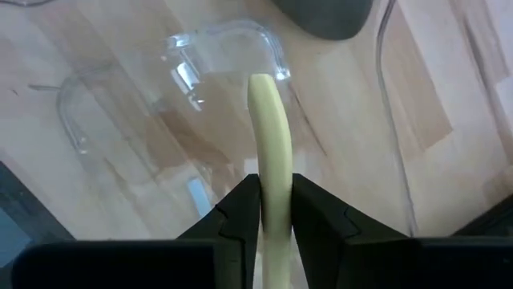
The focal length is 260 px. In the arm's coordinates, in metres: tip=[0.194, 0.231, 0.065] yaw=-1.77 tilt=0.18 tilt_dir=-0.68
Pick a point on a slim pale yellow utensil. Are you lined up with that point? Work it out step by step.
Slim pale yellow utensil: pixel (269, 144)
Spot straight below the gripper: (280, 187)
Error right in the image ≈ -0.006 m
Error up in the image ≈ 0.021 m
Image right, in the arm's axes = (cos(yaw), sin(yaw)) = (cos(-1.77), sin(-1.77)) = (-0.198, -0.980)
Image up, in the arm's axes = (-sin(yaw), cos(yaw)) = (0.980, -0.198)
Move = error right × image right + error up × image up = -0.006 × (-0.198, -0.980) + 0.021 × (0.980, -0.198) = (0.022, 0.002) m
Goal = tip + move = (0.194, 0.231) + (0.022, 0.002) = (0.216, 0.233) m
Distance to move = √(0.022² + 0.002²) = 0.022 m
Lined up (within 0.02 m)? 0.022 ≥ 0.02, so no
